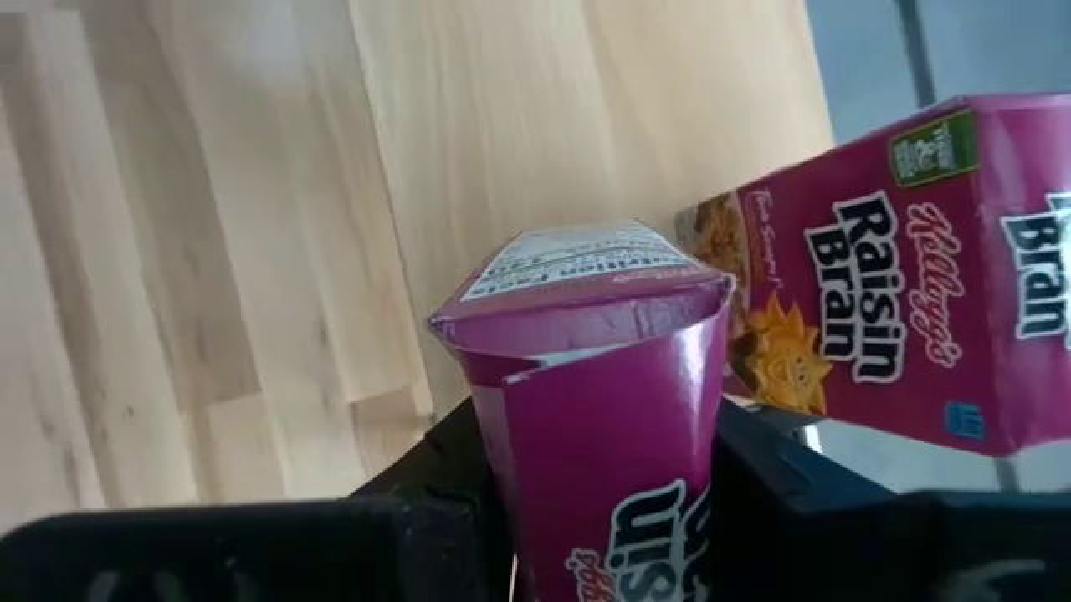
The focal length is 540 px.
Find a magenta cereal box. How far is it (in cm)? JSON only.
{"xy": [891, 244], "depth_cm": 12.4}
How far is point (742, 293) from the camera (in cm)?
18.3
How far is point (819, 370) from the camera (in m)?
0.15
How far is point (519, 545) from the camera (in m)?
0.07
